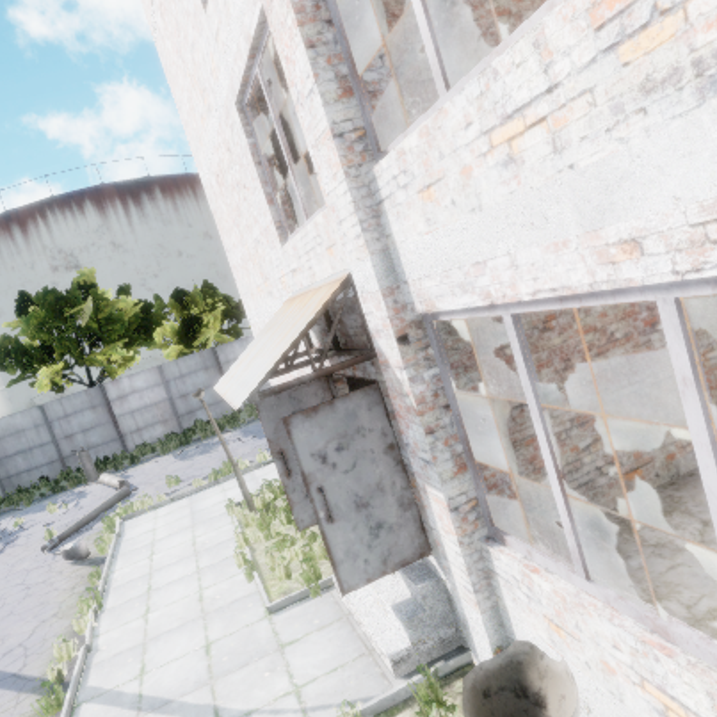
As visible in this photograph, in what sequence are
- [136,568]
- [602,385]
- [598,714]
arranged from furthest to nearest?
[136,568] → [602,385] → [598,714]

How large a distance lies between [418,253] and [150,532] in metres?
13.0

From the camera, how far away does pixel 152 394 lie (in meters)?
28.7

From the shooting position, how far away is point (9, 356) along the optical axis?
28181 millimetres

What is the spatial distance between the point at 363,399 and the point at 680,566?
341cm

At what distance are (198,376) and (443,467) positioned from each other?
25868mm

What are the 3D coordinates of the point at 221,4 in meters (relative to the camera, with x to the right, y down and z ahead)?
(-1.80, -4.60, 7.32)

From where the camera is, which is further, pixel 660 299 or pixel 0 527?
pixel 0 527

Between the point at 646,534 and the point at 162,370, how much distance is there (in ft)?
86.7

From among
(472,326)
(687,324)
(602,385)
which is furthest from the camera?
(602,385)

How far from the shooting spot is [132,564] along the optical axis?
12.9m

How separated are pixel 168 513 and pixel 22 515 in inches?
386

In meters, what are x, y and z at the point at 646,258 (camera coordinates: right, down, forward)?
(1.27, -0.44, 2.59)

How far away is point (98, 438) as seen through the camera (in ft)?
91.5

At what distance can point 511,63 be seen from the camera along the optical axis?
294 cm

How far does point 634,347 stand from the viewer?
668cm

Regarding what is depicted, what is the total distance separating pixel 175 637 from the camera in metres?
9.10

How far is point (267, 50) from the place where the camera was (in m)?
6.82

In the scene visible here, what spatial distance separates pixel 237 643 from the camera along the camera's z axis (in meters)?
8.42

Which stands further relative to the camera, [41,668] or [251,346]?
[41,668]

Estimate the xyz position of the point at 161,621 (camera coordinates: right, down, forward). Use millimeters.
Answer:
(-3465, 4597, 9781)

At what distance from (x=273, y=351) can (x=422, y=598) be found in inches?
135

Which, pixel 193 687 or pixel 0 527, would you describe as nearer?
pixel 193 687
